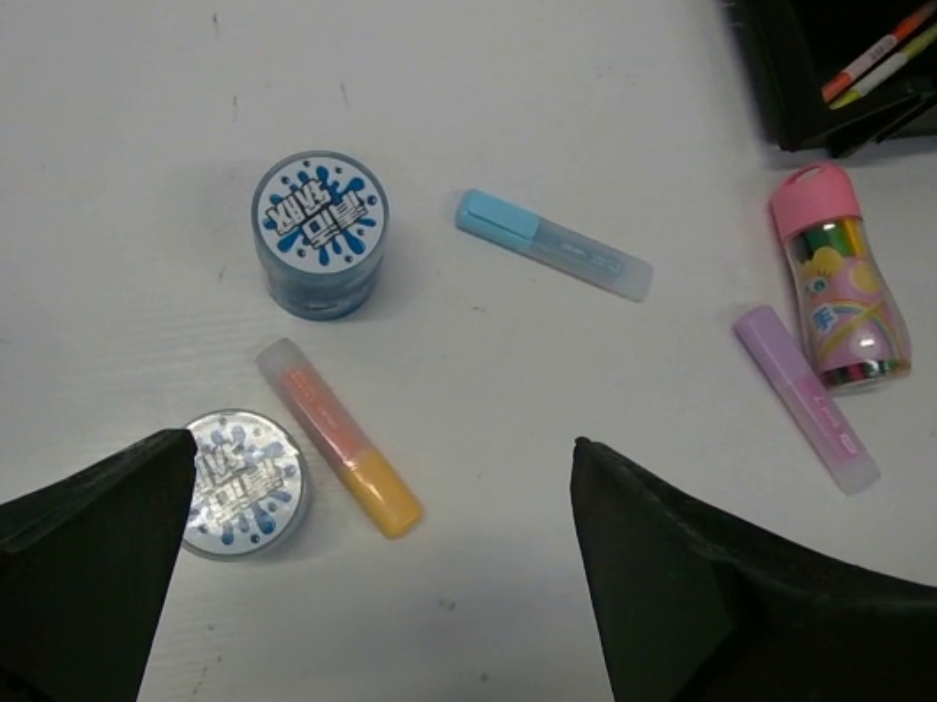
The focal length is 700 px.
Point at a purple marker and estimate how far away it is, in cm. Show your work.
Pixel: (762, 331)
Endpoints: (748, 312), (865, 487)
Span in the image = √((865 − 748)² + (487 − 312)²) = 211 px
Actual span ≈ 12.1 cm
Depth = focal length × actual span ÷ span in the image = 700 × 12.1 ÷ 211 = 40.1 cm
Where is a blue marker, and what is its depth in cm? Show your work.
Pixel: (487, 216)
Endpoints: (459, 205), (649, 285)
Span in the image = √((649 − 459)² + (285 − 205)²) = 206 px
Actual span ≈ 11.9 cm
Depth = focal length × actual span ÷ span in the image = 700 × 11.9 ÷ 206 = 40.4 cm
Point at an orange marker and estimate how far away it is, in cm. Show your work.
Pixel: (294, 379)
Endpoints: (268, 349), (409, 528)
Span in the image = √((409 − 268)² + (528 − 349)²) = 228 px
Actual span ≈ 11.6 cm
Depth = focal length × actual span ÷ span in the image = 700 × 11.6 ÷ 228 = 35.6 cm
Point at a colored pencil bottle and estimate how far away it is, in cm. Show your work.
Pixel: (856, 340)
Endpoints: (800, 171), (871, 384)
Span in the image = √((871 − 800)² + (384 − 171)²) = 225 px
Actual span ≈ 13.0 cm
Depth = focal length × actual span ÷ span in the image = 700 × 13.0 ÷ 225 = 40.4 cm
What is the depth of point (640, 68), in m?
0.440
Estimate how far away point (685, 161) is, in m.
0.429
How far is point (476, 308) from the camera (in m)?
0.392
